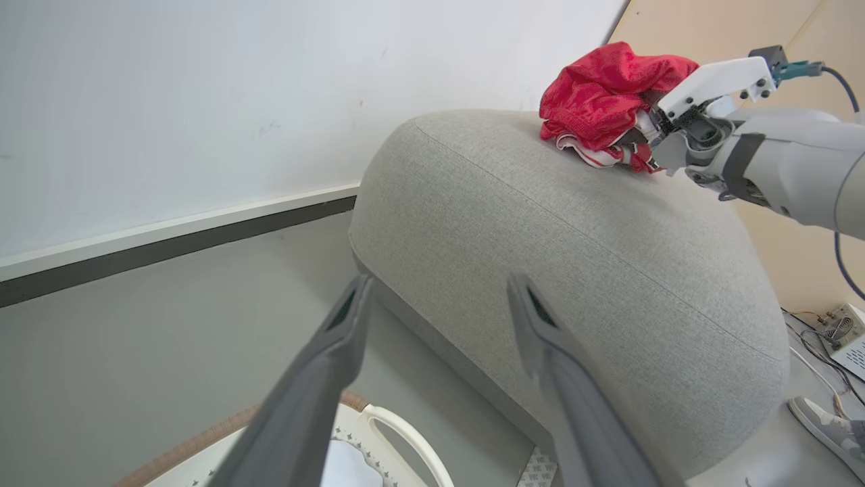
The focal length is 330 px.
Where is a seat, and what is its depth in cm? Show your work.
Position in the image: (574, 223)
Edge pixels: (356, 202), (784, 386)
Size in the image = sqrt((784 - 356)**2 + (386 - 202)**2) = 466 px
Actual size ~ 53.1 cm
Depth = focal length * actual size / size in the image = 330 * 53.1 / 466 = 37.6 cm
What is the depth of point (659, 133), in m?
0.376
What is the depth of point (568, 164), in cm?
41.5
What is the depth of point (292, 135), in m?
0.571
